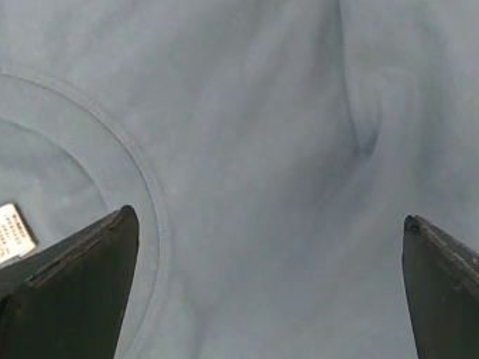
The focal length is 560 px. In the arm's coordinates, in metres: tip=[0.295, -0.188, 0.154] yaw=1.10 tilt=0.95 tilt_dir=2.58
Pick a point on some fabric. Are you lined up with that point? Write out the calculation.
Fabric: at (284, 36)
Where the gripper would land if it went straight down: (248, 211)
Error right in the image ≈ 0.018 m
Error up in the image ≈ 0.093 m
Image right, in the arm's axes = (cos(yaw), sin(yaw)) = (cos(1.10), sin(1.10)) = (0.454, 0.891)
Image up, in the arm's axes = (-sin(yaw), cos(yaw)) = (-0.891, 0.454)
Move = error right × image right + error up × image up = 0.018 × (0.454, 0.891) + 0.093 × (-0.891, 0.454) = (-0.075, 0.058) m
New position = tip + move = (0.295, -0.188) + (-0.075, 0.058) = (0.220, -0.130) m
Distance to move = √((-0.075)² + 0.058²) = 0.095 m
Lined up (within 0.02 m)? 0.095 ≥ 0.02, so no
